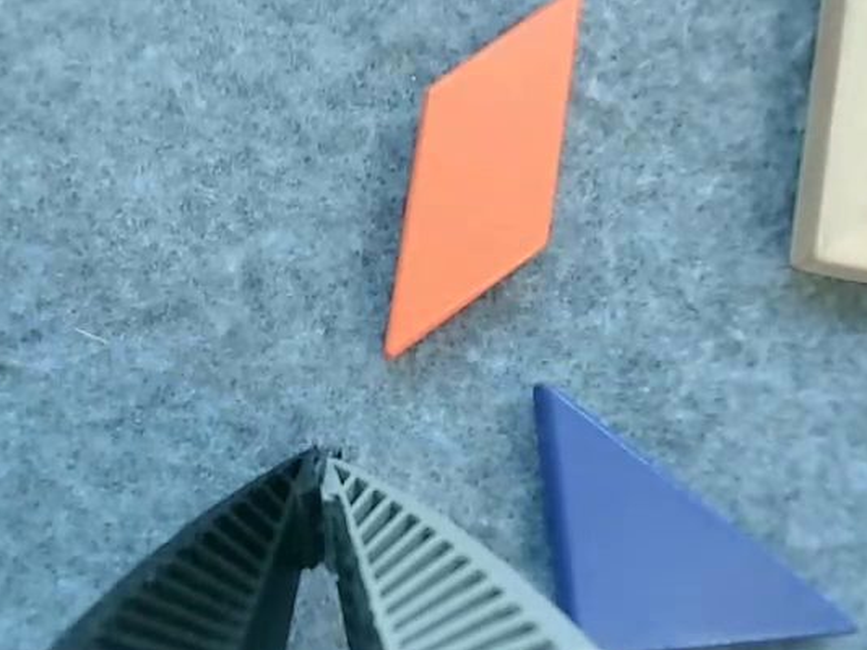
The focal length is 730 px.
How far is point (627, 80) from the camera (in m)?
0.136
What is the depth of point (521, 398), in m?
0.131
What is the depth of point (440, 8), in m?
0.138
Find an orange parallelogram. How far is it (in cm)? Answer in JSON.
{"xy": [484, 177], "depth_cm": 12.5}
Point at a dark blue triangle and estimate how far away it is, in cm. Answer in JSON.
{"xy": [658, 572], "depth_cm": 12.0}
